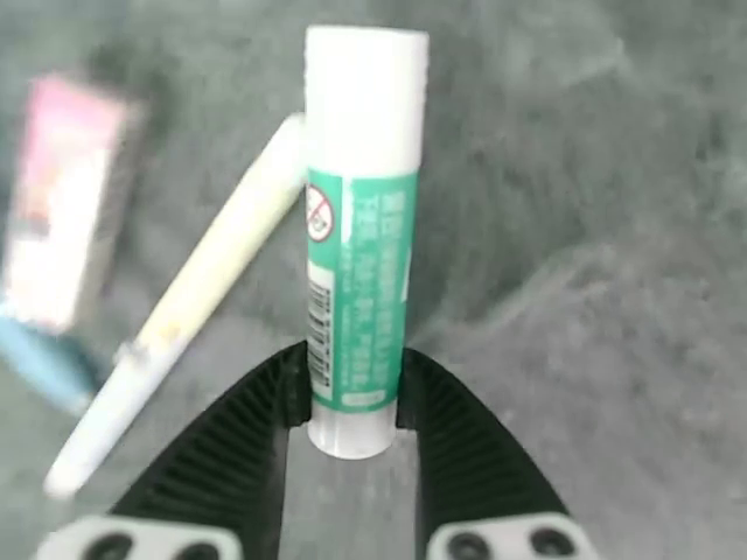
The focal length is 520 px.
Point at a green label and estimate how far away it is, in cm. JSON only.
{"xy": [360, 222], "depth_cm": 9.5}
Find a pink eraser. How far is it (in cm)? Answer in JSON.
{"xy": [64, 200], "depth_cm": 11.4}
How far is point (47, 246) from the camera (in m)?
0.120
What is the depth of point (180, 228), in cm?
13.0
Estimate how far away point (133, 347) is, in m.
0.140
